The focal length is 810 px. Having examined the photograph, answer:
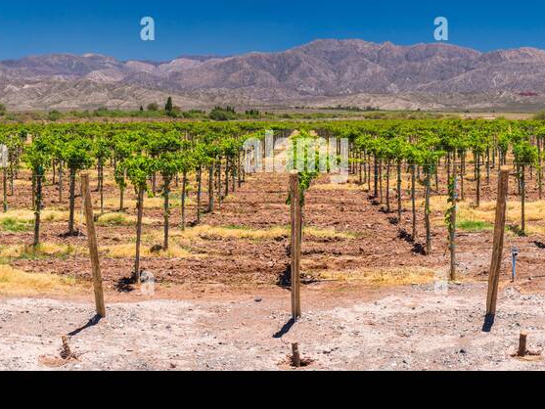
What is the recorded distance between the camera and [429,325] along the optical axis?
15.2 meters

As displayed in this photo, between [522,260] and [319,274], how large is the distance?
562 centimetres

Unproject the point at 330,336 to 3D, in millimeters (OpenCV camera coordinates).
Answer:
(1048, 2379, 14597)

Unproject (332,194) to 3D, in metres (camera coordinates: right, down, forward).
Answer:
(2.80, -0.48, 37.72)

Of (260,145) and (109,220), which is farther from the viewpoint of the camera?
(260,145)

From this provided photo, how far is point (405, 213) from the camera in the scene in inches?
1220

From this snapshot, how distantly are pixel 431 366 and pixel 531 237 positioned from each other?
13652 millimetres

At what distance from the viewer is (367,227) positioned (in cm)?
2772

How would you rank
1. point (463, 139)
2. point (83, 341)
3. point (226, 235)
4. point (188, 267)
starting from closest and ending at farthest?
point (83, 341) < point (188, 267) < point (226, 235) < point (463, 139)

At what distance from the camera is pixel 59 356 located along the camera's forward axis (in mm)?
13305

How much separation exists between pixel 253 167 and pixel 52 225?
86.5 ft

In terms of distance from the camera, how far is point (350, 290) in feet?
61.0

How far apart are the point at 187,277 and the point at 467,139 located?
2578cm

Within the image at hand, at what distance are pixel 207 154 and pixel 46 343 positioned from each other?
1836 centimetres

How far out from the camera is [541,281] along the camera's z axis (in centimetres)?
1891

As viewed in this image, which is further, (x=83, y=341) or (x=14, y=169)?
(x=14, y=169)

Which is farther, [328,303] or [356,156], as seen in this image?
[356,156]

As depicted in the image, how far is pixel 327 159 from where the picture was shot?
145ft

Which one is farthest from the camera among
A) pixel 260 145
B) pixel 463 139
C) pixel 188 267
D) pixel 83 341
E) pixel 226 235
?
pixel 260 145

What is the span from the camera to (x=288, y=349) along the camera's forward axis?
45.4 ft

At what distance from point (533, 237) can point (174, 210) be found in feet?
46.2

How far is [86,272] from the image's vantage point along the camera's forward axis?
2040cm

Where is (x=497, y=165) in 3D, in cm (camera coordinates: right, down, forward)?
(1440, -247, 5132)
